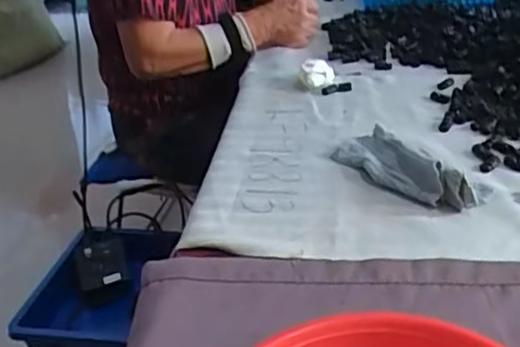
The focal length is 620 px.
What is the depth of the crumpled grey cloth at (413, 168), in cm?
67.0
